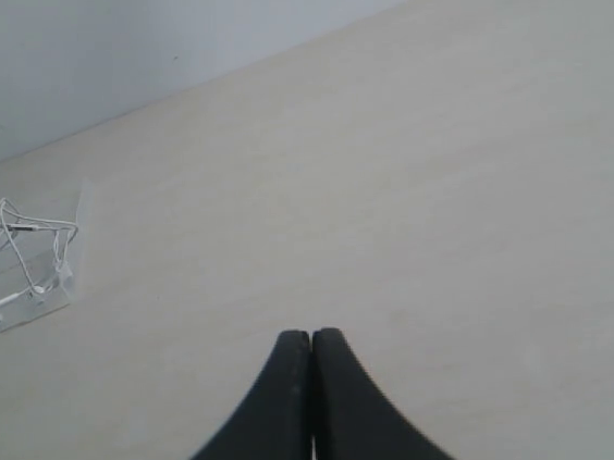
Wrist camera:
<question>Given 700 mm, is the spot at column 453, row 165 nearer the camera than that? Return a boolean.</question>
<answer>True</answer>
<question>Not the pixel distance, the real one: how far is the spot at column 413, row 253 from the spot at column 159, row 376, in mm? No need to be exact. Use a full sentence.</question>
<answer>Taking depth into account, the spot at column 413, row 253 and the spot at column 159, row 376 are 180 mm apart.</answer>
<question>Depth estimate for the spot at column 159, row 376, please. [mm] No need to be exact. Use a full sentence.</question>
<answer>The spot at column 159, row 376 lies at roughly 346 mm from the camera.</answer>
